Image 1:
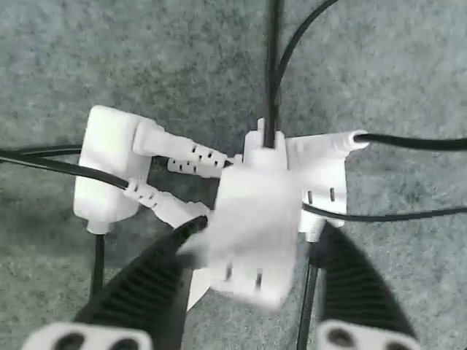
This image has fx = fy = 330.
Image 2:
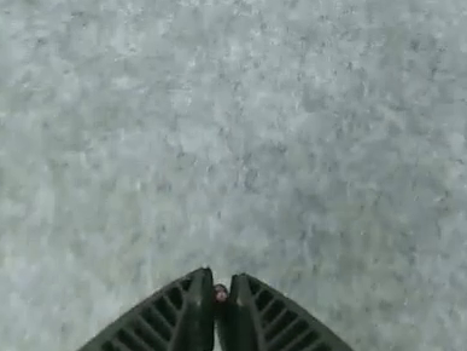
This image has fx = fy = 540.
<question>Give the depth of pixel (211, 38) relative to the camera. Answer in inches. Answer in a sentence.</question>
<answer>The distance between the camera and pixel (211, 38) comes out to 8.7 in.</answer>
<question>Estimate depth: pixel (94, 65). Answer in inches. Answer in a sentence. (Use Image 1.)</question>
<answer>The camera depth at pixel (94, 65) is 6.6 in.</answer>
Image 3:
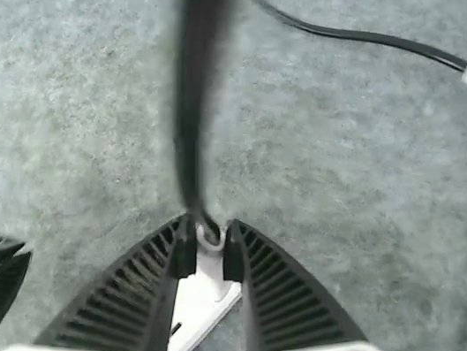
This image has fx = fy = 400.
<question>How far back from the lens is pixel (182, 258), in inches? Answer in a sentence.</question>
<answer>Seen from the camera, pixel (182, 258) lies at a depth of 4.4 in.</answer>
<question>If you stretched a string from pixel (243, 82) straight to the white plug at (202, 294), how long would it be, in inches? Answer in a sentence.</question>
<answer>The vector from pixel (243, 82) to the white plug at (202, 294) has a length of 4.1 in.</answer>
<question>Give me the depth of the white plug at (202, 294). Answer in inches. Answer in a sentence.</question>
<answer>The estimated depth of the white plug at (202, 294) from the camera is 6.4 in.</answer>
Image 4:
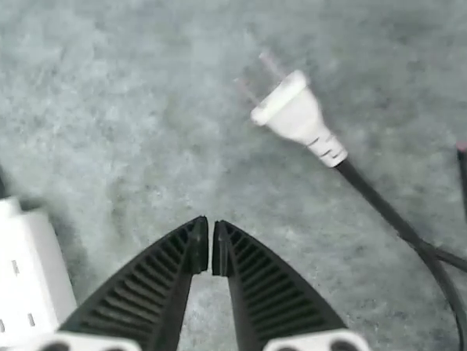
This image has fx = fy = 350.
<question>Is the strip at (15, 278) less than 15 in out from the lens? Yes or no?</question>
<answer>yes</answer>
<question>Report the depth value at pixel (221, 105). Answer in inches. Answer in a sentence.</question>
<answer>The estimated depth of pixel (221, 105) from the camera is 5.6 in.</answer>
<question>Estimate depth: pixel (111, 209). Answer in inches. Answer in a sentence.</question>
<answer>Pixel (111, 209) is at a depth of 5.9 in.</answer>
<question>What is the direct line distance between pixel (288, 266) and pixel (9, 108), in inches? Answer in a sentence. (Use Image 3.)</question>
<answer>The distance of pixel (288, 266) from pixel (9, 108) is about 8.1 in.</answer>
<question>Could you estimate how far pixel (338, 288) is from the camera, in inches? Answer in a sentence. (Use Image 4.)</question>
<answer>The distance between the camera and pixel (338, 288) comes out to 6.2 in.</answer>
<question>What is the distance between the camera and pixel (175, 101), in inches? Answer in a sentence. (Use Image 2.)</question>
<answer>Relative to the camera, pixel (175, 101) sits at a depth of 8.4 in.</answer>
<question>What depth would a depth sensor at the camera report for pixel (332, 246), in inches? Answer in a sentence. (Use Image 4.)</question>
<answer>Pixel (332, 246) appears at a camera distance of 6.1 in.</answer>
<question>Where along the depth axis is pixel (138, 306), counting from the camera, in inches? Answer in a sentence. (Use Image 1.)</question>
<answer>The distance between the lens and pixel (138, 306) is 3.3 in.</answer>
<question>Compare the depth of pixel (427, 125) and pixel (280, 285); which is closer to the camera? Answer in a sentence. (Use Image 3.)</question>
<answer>Of pixel (280, 285) and pixel (427, 125), the one nearer the lens is pixel (280, 285).</answer>
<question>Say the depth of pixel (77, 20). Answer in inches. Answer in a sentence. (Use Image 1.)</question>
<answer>The depth of pixel (77, 20) is 6.5 in.</answer>
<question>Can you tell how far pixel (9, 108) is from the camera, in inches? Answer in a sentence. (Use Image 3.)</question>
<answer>From where the picture was taken, pixel (9, 108) is about 9.3 in away.</answer>
